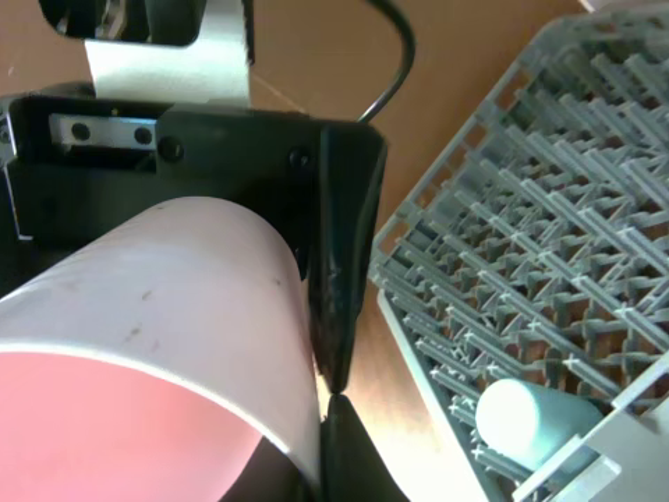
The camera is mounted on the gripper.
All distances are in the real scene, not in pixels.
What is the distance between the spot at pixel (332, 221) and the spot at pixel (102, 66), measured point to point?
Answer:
10 centimeters
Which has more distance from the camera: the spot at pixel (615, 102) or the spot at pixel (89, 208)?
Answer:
The spot at pixel (615, 102)
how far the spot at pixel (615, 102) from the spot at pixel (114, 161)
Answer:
62 centimeters
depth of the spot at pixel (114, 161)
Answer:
15 centimeters
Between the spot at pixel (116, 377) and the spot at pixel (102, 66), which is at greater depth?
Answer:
The spot at pixel (102, 66)
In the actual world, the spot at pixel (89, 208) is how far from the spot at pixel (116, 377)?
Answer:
7 centimeters
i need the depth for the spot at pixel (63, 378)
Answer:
10 centimeters
